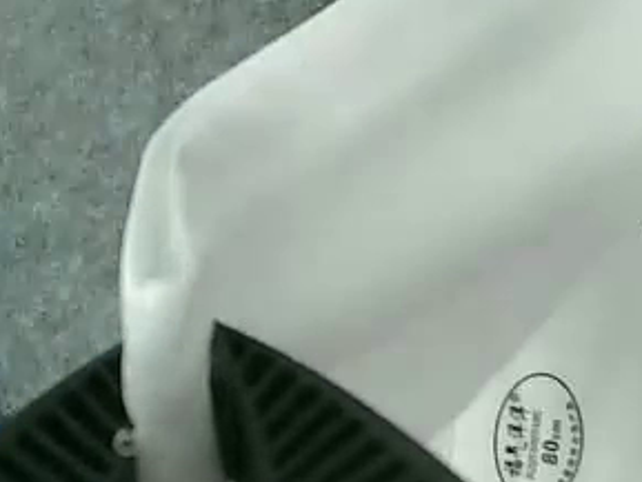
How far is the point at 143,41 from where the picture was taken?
302 mm

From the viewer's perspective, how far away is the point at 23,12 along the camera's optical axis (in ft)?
1.020

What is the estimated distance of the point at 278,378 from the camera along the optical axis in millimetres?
119

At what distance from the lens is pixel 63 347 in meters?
0.295

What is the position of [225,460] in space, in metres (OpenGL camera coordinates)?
(-0.012, -0.026, -0.122)

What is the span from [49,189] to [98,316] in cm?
4.2

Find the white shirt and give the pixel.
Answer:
(487,154)

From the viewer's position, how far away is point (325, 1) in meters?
0.294

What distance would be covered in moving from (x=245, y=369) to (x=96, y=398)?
0.060 feet

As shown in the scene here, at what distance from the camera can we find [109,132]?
30.1 centimetres

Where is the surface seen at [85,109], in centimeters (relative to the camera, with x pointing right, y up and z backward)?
(-7.2, 4.0, -30.3)

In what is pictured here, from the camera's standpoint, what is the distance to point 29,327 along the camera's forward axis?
0.297m

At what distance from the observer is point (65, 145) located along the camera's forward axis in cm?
30.3
